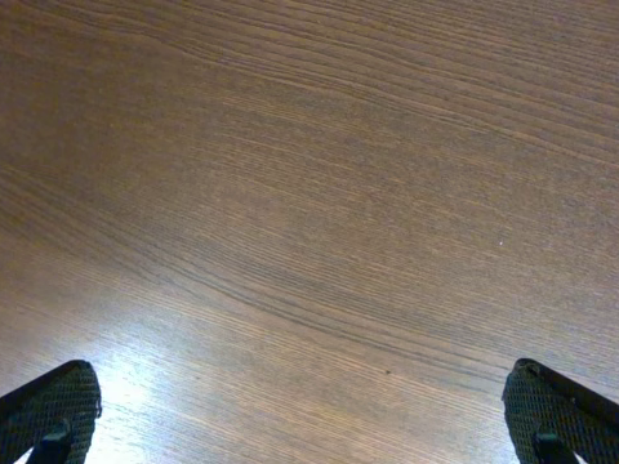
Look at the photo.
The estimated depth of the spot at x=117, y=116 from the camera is 32 centimetres.
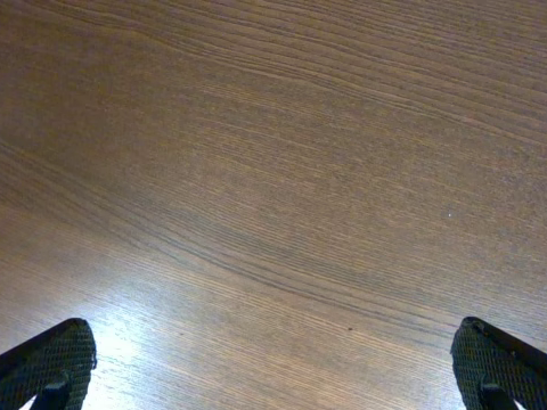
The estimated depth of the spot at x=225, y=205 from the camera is 31 centimetres.
